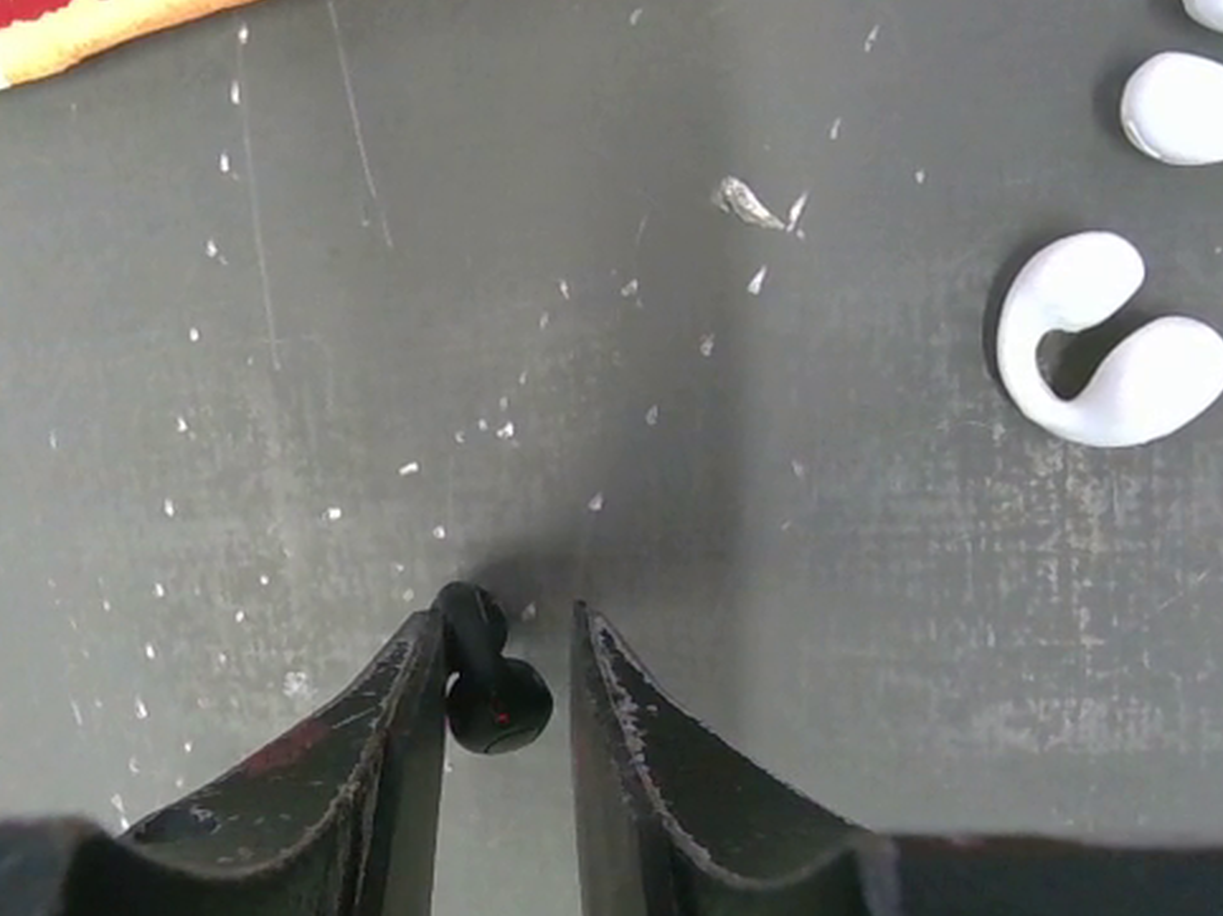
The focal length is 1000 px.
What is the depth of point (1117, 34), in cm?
12.5
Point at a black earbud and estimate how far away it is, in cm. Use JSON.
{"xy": [498, 699], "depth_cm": 14.5}
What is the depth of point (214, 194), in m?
0.16
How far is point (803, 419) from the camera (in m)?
0.14
